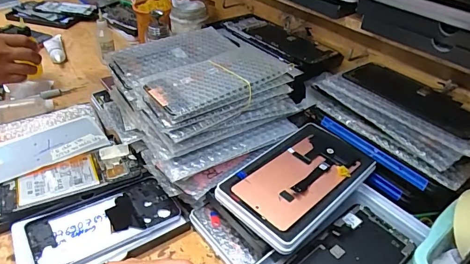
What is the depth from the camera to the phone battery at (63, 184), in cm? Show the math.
Edges: (16, 195), (96, 168)
Real size across the line of sight ≈ 10.6 cm
Size in the image = √((96 - 16)² + (195 - 168)²) = 84 px
Focal length ≈ 360 px
Distance from the camera = focal length · real size / size in the image = 360 · 10.6 / 84 = 45.4 cm
